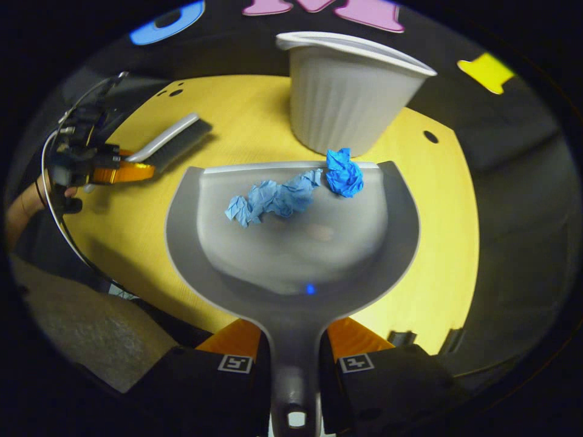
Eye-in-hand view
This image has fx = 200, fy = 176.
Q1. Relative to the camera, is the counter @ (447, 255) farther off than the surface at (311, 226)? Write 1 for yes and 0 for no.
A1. 1

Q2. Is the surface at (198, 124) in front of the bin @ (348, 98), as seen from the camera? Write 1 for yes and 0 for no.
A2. 0

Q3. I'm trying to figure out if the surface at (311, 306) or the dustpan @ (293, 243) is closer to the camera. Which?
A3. the surface at (311, 306)

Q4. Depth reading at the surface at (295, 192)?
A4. 17.5 cm

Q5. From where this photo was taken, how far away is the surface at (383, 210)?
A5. 16.6 cm

